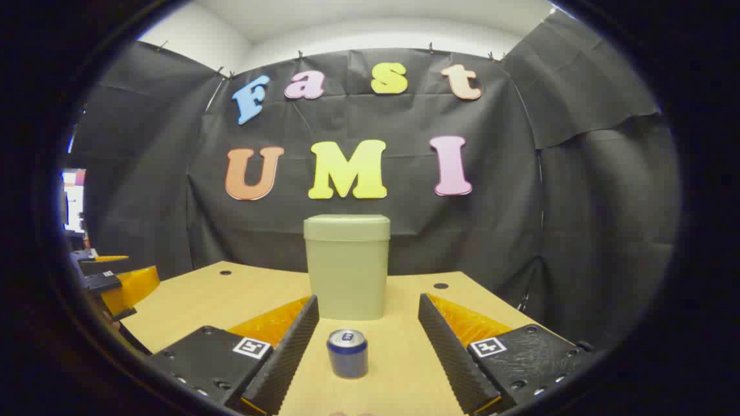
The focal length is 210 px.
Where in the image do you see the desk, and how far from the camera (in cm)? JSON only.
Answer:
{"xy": [212, 301], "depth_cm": 42.6}

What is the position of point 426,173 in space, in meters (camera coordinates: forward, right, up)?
(0.852, 0.241, 0.167)

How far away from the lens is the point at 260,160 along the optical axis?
886mm

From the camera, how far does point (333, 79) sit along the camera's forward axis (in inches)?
36.40

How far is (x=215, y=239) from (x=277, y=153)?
60.3 cm

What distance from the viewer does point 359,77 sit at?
2.973 feet

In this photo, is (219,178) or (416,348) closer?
(416,348)

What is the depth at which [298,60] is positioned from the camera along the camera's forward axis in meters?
0.93

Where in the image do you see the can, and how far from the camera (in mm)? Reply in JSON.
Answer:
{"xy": [347, 353], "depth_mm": 228}

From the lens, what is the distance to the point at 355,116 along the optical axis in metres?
0.92

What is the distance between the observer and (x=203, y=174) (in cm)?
82.4

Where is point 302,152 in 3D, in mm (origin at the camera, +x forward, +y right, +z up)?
(908, -317, 295)

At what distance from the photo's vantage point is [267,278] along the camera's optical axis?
27.69 inches

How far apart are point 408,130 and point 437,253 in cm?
64.2

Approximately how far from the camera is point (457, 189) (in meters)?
0.82

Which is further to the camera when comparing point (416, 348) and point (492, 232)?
point (492, 232)

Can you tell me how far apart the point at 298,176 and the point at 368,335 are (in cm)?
77.5

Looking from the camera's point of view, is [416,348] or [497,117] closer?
[416,348]

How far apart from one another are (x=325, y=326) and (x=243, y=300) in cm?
28.3
